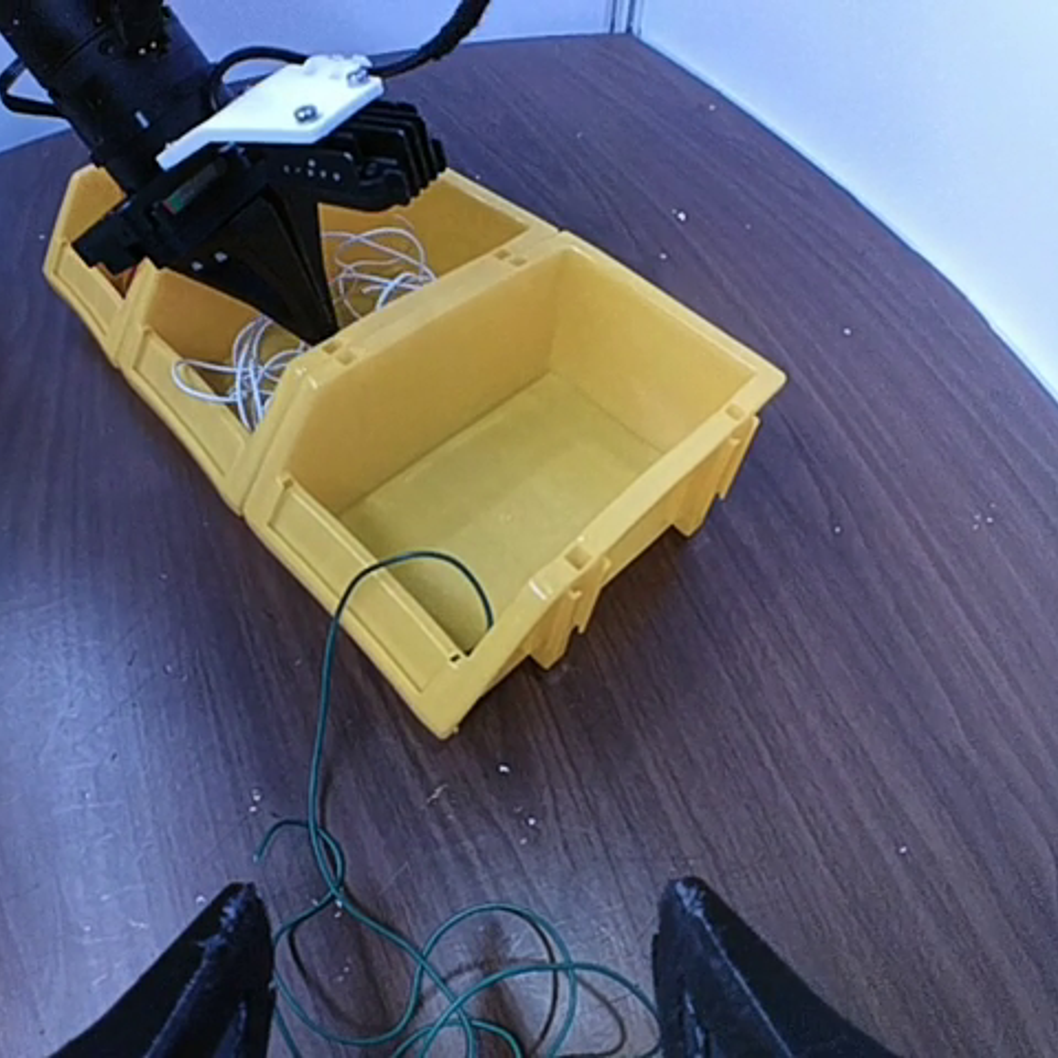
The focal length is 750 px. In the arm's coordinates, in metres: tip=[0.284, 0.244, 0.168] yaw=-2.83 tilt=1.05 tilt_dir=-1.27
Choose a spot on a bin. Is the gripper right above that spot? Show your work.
Bin: at (525, 424)
Spot straight below the gripper: (452, 968)
Gap right in the image ~ 0.035 m
Gap up in the image ~ 0.232 m
Image right, in the arm's axes = (cos(yaw), sin(yaw)) = (cos(-2.83), sin(-2.83)) = (-0.952, -0.307)
Image up, in the arm's axes = (-sin(yaw), cos(yaw)) = (0.307, -0.952)
Move = gap right * image right + gap up * image up = 0.035 * (-0.952, -0.307) + 0.232 * (0.307, -0.952) = (0.038, -0.232) m
Target = tip + move = (0.284, 0.244) + (0.038, -0.232) = (0.322, 0.012) m
Length of the move = sqrt(0.038**2 + (-0.232)**2) = 0.235 m
Lined up (within 0.02 m)? 0.235 >= 0.02, so no
